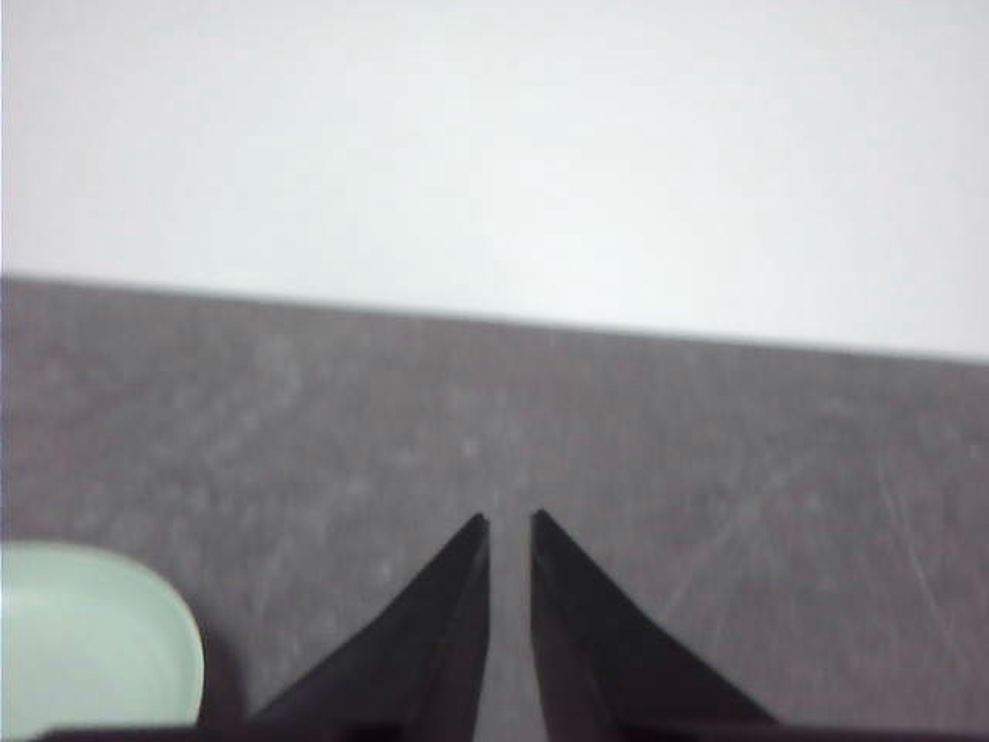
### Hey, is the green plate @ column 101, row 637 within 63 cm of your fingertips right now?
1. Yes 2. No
1

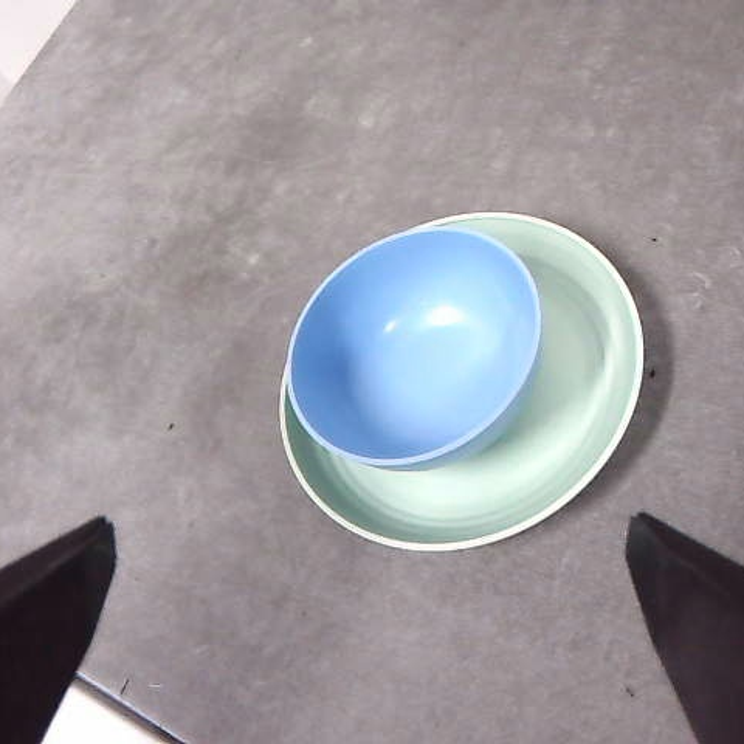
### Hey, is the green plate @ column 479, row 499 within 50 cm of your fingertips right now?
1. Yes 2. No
1

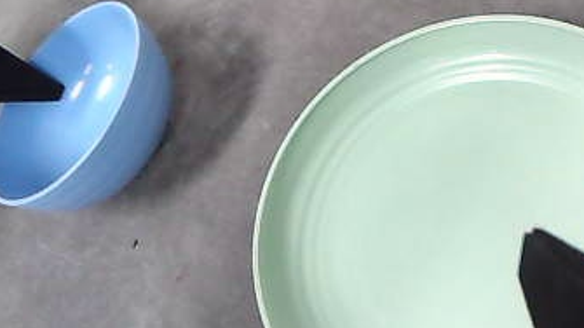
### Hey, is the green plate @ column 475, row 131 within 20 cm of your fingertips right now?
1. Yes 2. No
2

